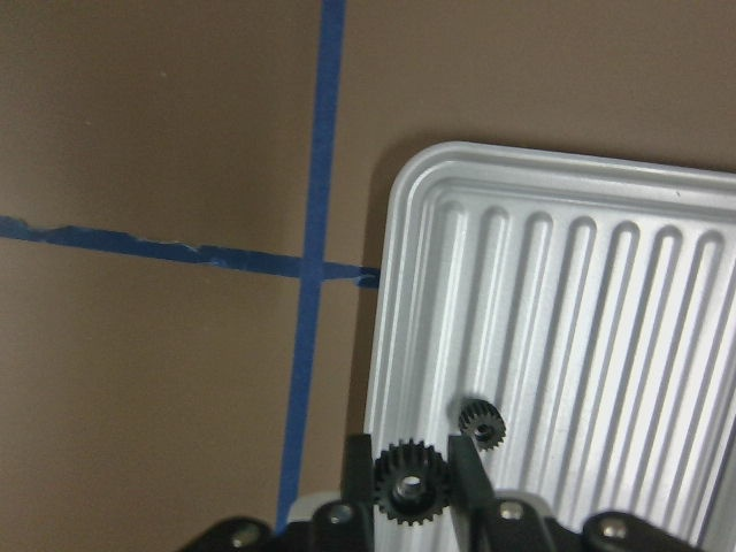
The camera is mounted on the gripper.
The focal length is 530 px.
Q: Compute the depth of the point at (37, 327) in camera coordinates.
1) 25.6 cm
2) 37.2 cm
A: 1
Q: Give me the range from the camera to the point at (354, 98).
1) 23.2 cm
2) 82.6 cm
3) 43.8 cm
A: 1
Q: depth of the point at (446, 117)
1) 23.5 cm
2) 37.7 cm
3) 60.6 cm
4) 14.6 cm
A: 1
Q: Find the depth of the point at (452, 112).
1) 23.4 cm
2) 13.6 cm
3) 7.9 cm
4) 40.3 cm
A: 1
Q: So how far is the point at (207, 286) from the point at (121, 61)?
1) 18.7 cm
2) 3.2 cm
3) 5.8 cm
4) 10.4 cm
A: 4
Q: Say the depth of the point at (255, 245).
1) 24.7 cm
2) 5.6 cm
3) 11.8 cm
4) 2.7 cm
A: 1
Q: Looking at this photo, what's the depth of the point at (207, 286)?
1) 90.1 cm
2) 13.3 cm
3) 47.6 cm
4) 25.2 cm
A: 4
